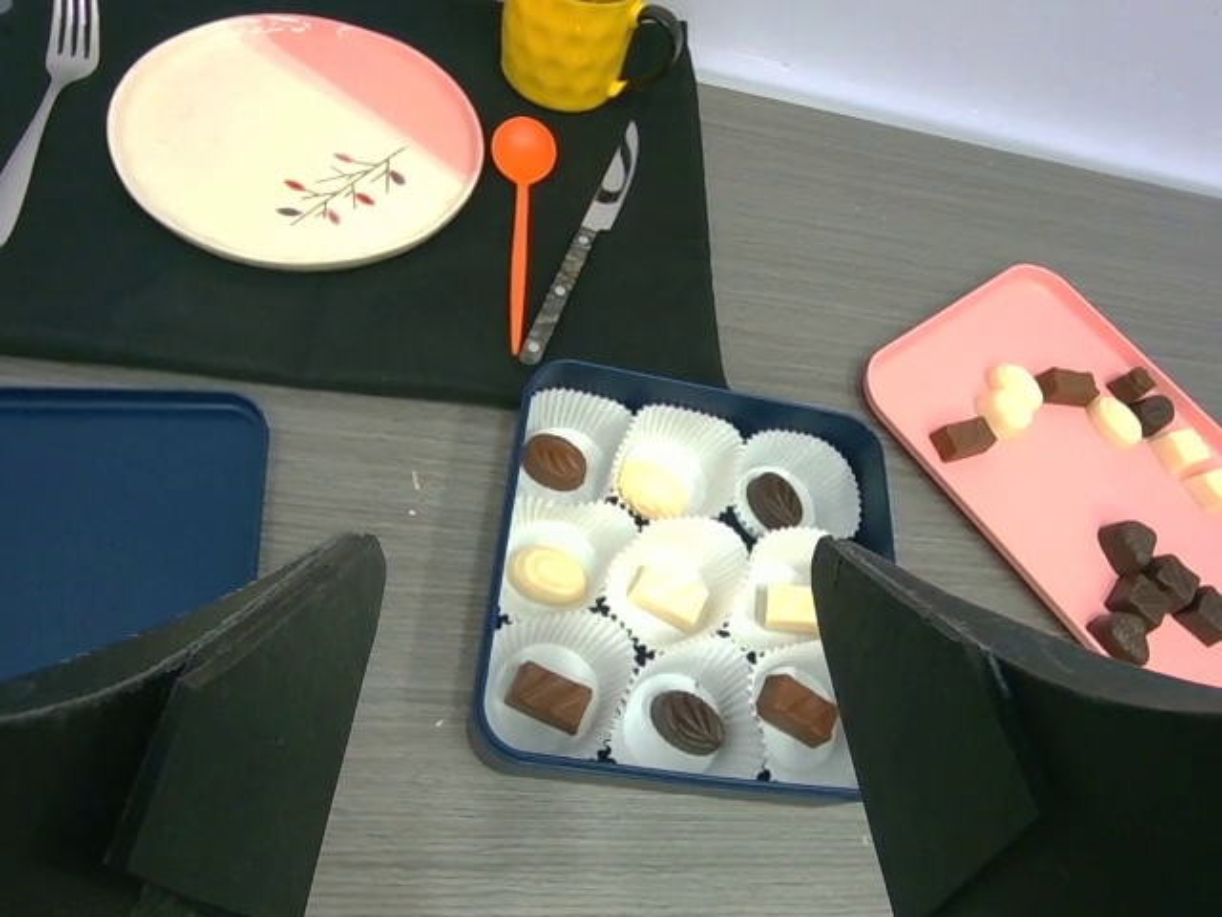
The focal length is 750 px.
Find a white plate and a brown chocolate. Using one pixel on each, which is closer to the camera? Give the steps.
White plate: pixel (291, 142), depth ≈ 44.2 cm
Brown chocolate: pixel (787, 705), depth ≈ 34.9 cm
Compare the depths: 34.9 < 44.2
Answer: brown chocolate
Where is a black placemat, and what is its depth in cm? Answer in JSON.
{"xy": [100, 287], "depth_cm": 37.4}
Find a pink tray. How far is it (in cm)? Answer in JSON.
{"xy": [1041, 491], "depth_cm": 45.8}
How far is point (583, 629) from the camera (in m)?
0.337
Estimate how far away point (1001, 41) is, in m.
0.580
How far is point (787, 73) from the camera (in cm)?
60.1
